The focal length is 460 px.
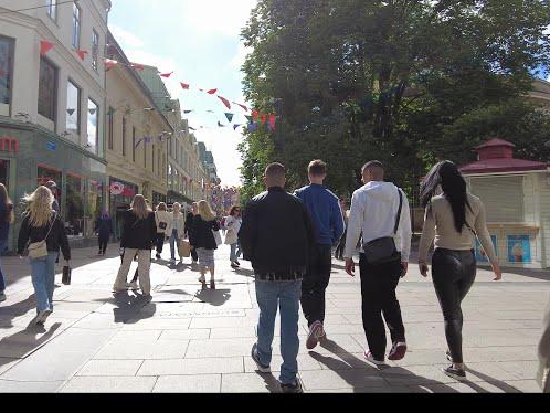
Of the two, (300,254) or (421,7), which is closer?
(300,254)

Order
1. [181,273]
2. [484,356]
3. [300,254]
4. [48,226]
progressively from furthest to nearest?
[181,273]
[48,226]
[484,356]
[300,254]

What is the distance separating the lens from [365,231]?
439 centimetres

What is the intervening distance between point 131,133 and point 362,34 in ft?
54.2

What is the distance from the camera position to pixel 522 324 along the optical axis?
229 inches

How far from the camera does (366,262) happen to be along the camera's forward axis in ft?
14.1

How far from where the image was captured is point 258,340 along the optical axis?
4.01 meters

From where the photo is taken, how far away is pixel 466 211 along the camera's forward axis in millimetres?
4155

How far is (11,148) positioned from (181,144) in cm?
3908

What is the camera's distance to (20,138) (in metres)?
14.5

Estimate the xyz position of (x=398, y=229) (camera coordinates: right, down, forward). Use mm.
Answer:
(1129, 207, 4288)

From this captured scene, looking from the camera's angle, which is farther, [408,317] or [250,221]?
[408,317]

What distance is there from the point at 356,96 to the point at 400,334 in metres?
17.5

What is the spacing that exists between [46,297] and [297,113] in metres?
15.9

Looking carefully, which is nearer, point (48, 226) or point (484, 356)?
point (484, 356)

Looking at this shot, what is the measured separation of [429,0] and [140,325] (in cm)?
2109

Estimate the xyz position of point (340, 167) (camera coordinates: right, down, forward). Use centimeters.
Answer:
(267, -160, 1878)

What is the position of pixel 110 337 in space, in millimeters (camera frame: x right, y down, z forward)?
(-1847, 1473, 5094)

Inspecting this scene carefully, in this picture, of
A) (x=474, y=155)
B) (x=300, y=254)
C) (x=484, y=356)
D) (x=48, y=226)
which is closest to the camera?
(x=300, y=254)

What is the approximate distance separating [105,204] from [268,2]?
12610mm

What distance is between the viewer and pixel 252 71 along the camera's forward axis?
2210 cm

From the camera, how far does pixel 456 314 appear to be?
3.97m

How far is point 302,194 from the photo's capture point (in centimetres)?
510
